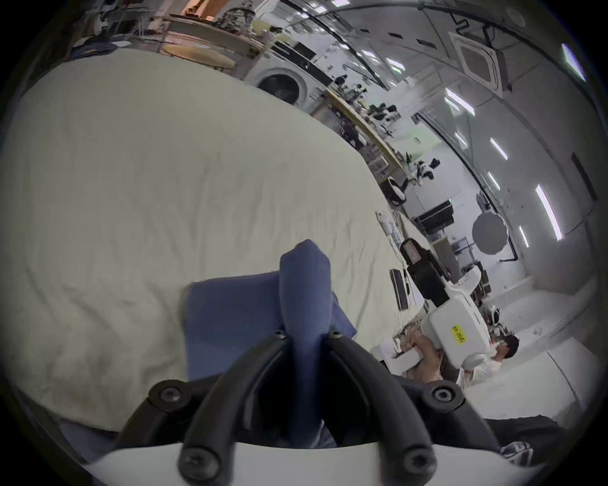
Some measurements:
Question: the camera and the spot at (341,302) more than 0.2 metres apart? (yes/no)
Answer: yes

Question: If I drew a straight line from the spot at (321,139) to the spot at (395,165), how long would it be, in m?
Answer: 1.799 metres

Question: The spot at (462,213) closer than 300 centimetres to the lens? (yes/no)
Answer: no

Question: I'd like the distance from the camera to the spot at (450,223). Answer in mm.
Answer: 5780 millimetres

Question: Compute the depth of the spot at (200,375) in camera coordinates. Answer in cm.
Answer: 14.9 centimetres

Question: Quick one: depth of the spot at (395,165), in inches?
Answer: 82.5 inches

